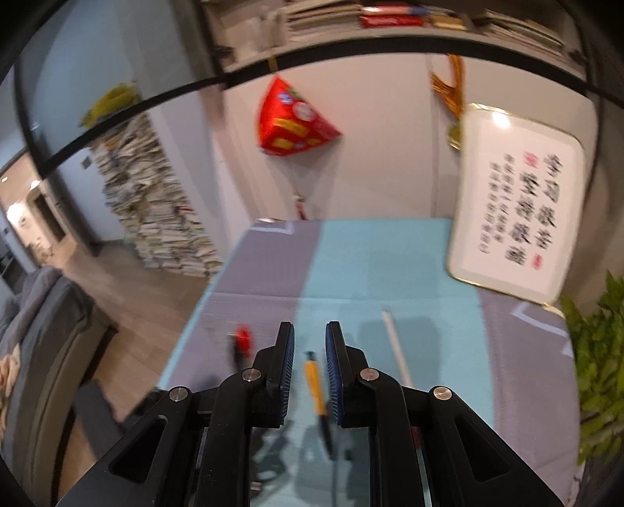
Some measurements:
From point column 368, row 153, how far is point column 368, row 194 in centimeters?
11.7 centimeters.
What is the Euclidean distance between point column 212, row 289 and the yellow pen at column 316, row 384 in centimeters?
24.9 centimeters.
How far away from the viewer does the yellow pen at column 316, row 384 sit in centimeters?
24.2 centimeters.
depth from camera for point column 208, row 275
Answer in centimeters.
122.8 centimeters.
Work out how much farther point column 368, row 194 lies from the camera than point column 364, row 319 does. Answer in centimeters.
32.2 centimeters.
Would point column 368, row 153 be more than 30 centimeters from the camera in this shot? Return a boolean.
True
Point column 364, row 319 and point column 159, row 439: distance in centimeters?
27.2 centimeters.
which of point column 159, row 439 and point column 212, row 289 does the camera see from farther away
Point column 212, row 289.
